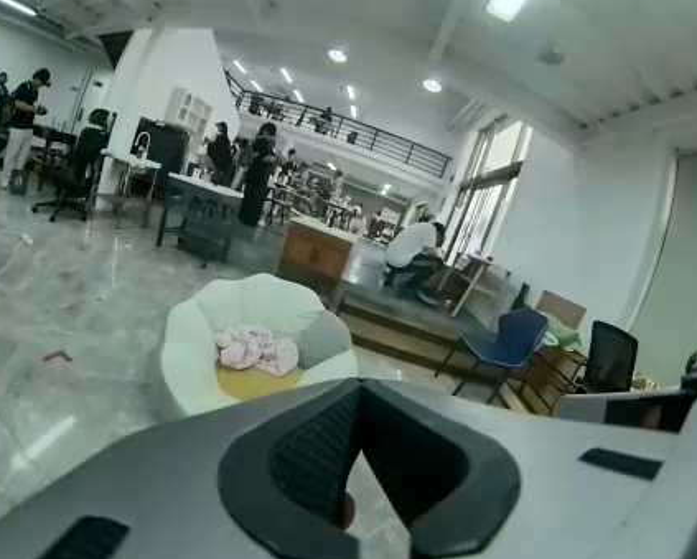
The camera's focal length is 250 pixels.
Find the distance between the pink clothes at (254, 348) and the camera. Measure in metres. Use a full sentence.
Along the camera's viewing axis, the pink clothes at (254, 348) is 1.00 m out.

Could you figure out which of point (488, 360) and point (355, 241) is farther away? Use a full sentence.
Out of point (488, 360) and point (355, 241), the one further from the camera is point (355, 241).

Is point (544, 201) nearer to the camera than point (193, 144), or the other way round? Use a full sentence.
Of point (193, 144) and point (544, 201), the camera is closer to point (544, 201).

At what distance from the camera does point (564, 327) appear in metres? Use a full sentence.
Relative to the camera, point (564, 327) sits at a depth of 1.49 m.

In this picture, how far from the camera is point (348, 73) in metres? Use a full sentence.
From the viewpoint of this photo, point (348, 73) is 5.04 m away.

